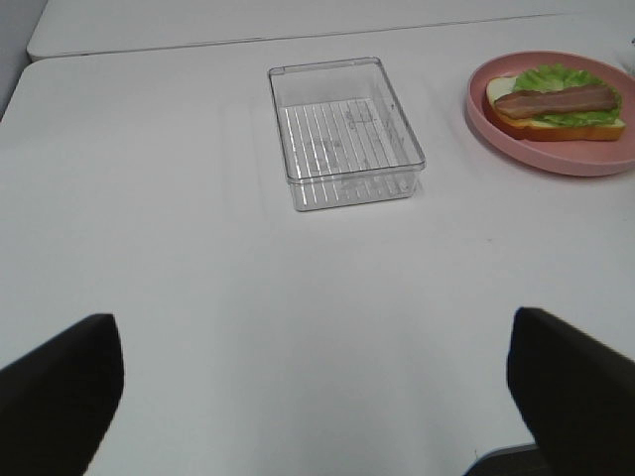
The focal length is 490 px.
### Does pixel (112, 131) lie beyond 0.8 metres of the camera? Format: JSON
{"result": false}

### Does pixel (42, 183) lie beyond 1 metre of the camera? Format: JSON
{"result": false}

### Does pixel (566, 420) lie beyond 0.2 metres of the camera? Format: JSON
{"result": false}

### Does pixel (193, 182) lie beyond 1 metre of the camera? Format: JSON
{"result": false}

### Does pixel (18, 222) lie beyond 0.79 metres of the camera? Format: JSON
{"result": false}

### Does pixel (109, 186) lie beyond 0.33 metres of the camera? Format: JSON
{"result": true}

